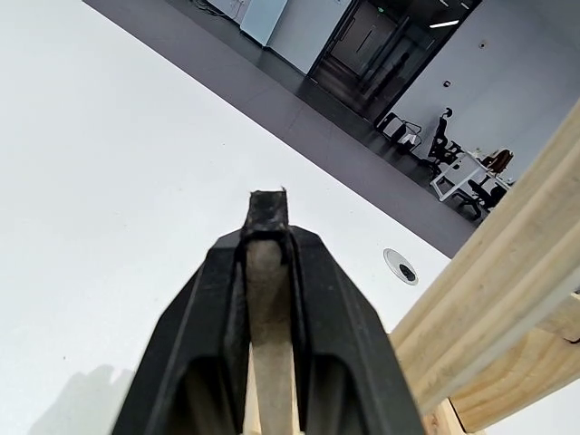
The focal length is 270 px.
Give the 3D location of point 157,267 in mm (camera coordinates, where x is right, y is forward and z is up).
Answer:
(-90, 191, -28)

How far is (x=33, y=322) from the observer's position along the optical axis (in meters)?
0.14

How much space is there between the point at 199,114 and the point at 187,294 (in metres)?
0.37

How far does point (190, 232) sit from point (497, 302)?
0.21 metres

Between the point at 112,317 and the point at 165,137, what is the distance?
0.21 metres

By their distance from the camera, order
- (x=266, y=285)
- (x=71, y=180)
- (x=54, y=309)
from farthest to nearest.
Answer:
(x=71, y=180)
(x=54, y=309)
(x=266, y=285)

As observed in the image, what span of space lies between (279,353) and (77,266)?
0.15 metres

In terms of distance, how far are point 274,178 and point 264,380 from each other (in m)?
0.31

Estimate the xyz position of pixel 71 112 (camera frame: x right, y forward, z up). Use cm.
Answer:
(-19.6, 24.9, 10.5)

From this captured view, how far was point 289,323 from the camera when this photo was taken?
79mm

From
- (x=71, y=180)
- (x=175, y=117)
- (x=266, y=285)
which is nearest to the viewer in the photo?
(x=266, y=285)

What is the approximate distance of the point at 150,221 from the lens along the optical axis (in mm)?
215

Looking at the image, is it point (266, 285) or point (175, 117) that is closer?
point (266, 285)

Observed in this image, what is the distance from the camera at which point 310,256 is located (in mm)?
74

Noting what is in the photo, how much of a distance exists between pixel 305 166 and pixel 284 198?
1.264 ft

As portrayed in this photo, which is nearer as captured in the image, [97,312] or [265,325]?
[265,325]

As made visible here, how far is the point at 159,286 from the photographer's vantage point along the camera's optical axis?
18.3cm

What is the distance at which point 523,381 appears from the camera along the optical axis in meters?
0.20

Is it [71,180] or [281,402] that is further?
[71,180]

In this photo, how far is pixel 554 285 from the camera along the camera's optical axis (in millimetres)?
106

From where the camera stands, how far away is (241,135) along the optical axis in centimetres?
40.6

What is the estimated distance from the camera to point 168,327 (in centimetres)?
6.0

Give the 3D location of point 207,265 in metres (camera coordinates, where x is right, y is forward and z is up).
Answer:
(-0.021, 0.072, -0.010)
